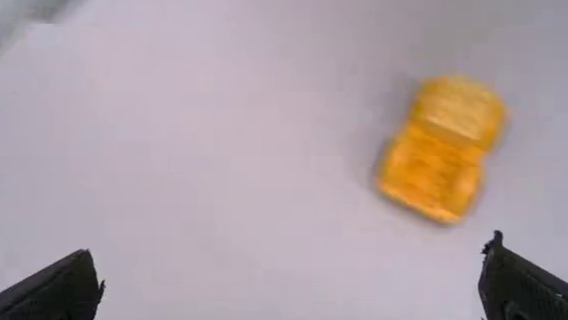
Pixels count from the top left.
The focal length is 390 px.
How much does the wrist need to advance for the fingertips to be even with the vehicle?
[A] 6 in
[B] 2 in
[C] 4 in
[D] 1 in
A
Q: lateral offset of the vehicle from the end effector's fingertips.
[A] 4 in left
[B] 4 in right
B
